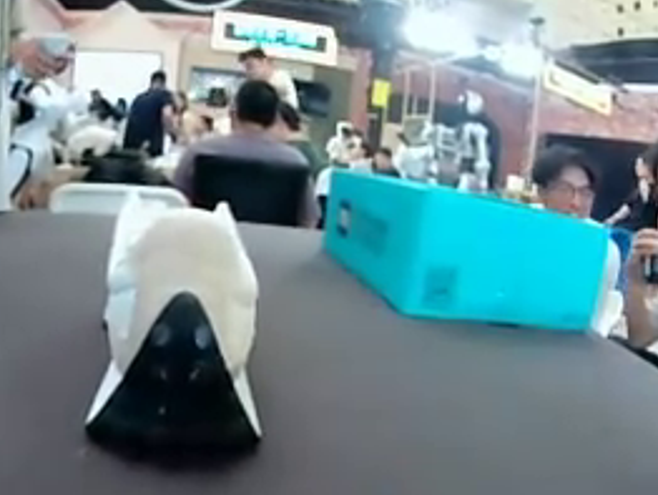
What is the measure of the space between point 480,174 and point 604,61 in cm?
281.0

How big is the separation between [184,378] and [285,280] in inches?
16.84

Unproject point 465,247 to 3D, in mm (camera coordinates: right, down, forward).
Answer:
(155, -4, 585)

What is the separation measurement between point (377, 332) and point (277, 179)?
4.994 feet

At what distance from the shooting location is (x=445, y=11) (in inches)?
238.12

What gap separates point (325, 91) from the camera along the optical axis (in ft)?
22.283

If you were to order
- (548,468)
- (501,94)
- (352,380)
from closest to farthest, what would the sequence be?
(548,468) → (352,380) → (501,94)

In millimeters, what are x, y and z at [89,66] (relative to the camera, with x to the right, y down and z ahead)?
(-2980, -2504, 6198)

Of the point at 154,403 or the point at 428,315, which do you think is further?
the point at 428,315

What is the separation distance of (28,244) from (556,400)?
0.687 metres

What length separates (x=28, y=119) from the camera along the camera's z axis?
2.941m

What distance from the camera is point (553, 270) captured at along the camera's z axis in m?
0.629

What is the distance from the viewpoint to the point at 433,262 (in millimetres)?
579

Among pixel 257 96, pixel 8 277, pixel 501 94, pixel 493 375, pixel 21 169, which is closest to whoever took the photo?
pixel 493 375

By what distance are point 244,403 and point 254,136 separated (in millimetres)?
1880

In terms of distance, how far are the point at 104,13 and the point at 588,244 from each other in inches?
290.44

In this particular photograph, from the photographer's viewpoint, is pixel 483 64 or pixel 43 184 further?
pixel 483 64

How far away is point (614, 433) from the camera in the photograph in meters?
0.367

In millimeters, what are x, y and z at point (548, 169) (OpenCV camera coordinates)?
(730, -271, 1629)

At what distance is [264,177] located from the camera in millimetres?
1959

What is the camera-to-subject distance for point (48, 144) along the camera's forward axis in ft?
10.397

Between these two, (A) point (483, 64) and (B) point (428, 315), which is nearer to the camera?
(B) point (428, 315)

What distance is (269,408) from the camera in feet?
1.042
